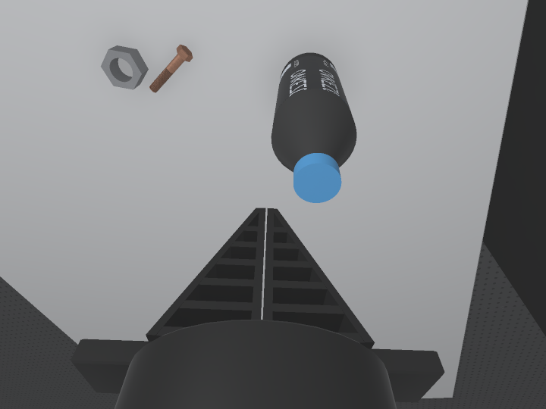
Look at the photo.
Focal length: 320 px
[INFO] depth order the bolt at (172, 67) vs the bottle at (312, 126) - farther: bolt
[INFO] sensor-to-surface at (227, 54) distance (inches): 13.7
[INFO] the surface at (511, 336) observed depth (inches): 68.1
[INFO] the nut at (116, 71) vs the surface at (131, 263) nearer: nut at (116, 71)
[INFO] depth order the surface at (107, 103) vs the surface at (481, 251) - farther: surface at (481, 251)
